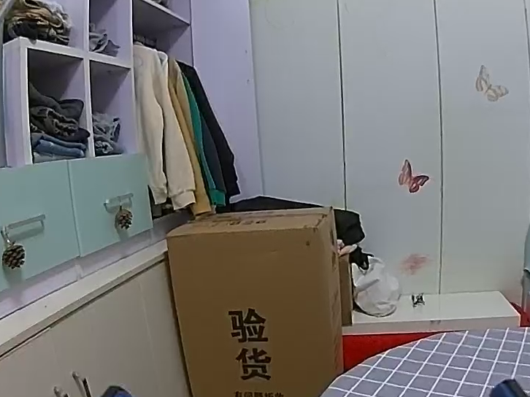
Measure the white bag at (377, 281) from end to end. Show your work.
Physical span ~ 22.1 cm
Edges: (377, 258), (377, 316)
Span in the image = 316 - 258 = 58 px
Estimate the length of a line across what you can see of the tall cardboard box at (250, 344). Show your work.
Physical span ~ 46.9 cm
Edges: (183, 351), (340, 337)
Span in the image = sqrt((340 - 183)**2 + (351 - 337)**2) = 158 px
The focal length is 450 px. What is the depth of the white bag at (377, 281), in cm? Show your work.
Distance from the camera = focal length * physical span / span in the image = 450 * 22.1 / 58 = 171.5 cm
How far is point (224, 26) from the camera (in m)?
1.636
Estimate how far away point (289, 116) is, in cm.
177.5
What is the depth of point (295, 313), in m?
1.218
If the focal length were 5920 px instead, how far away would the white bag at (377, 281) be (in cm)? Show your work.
Distance from the camera = focal length * physical span / span in the image = 5920 * 22.1 / 58 = 2255.7 cm
